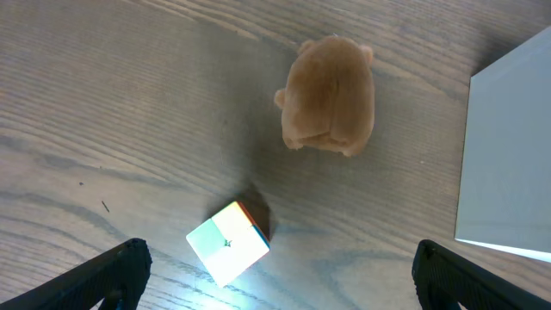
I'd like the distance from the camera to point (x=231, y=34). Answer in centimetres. ~31.9cm.
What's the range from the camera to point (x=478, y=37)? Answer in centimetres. ~33.0cm.
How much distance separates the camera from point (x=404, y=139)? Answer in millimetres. ~301mm.
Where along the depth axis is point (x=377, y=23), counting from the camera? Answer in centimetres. ~32.9cm.
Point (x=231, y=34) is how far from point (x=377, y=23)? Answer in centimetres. ~17.2cm.
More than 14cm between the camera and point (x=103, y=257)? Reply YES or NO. NO.
